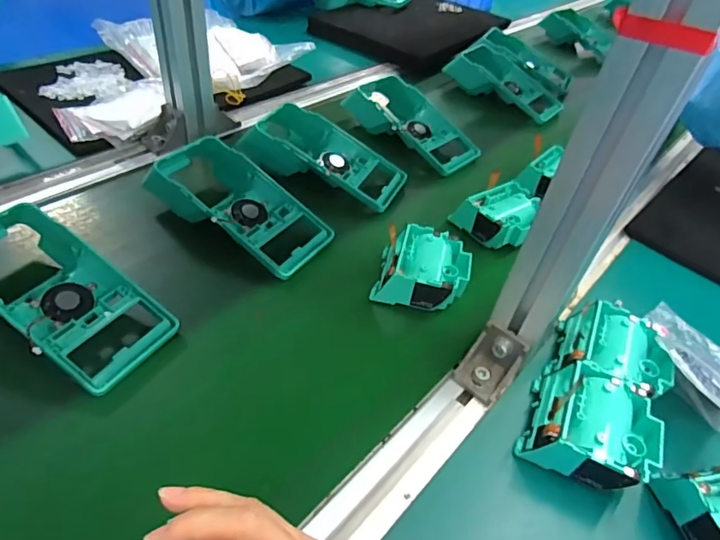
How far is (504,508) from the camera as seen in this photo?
0.326m

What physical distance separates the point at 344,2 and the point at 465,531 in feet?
3.177

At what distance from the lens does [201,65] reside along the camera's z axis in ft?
1.812

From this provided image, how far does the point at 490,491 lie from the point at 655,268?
0.327 meters

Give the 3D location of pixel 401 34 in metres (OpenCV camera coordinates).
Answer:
(0.075, -0.423, 0.893)

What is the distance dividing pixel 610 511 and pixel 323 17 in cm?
86.7

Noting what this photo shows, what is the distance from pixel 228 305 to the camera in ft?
1.400

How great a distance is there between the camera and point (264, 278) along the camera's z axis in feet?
1.493

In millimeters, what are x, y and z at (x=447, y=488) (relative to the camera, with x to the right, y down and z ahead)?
(59, 146, 332)

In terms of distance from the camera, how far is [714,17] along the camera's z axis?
0.217 metres

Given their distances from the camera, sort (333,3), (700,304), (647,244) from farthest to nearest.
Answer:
1. (333,3)
2. (647,244)
3. (700,304)

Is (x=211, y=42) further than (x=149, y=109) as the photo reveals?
Yes

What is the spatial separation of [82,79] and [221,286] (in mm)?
421

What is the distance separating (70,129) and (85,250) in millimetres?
226

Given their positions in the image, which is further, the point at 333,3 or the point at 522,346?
the point at 333,3

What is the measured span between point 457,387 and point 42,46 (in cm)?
218.7

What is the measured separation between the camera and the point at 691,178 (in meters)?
0.646

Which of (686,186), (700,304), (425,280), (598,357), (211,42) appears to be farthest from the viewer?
(211,42)

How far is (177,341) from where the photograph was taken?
1.296 feet

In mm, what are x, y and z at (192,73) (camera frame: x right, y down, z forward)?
(-186, -219, 552)

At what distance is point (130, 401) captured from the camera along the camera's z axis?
355mm

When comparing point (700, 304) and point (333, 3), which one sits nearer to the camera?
point (700, 304)

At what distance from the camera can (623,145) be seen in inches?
10.50
